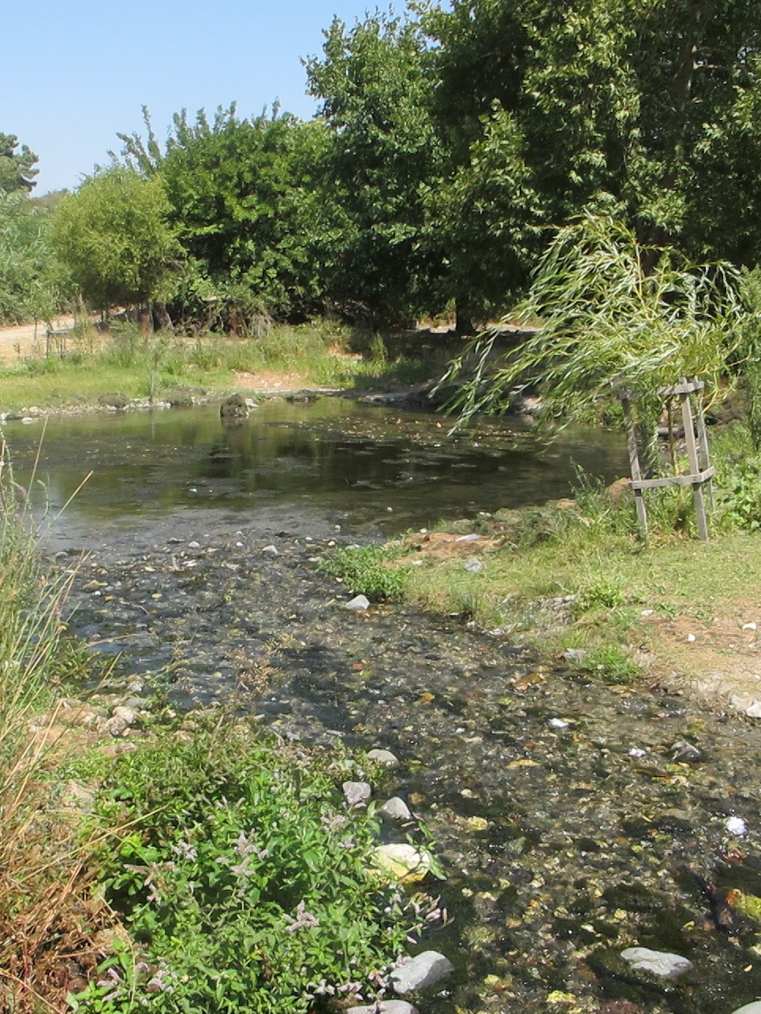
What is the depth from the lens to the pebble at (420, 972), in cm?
399.6
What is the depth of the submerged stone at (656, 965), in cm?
405.9
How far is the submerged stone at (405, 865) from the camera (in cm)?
469.1
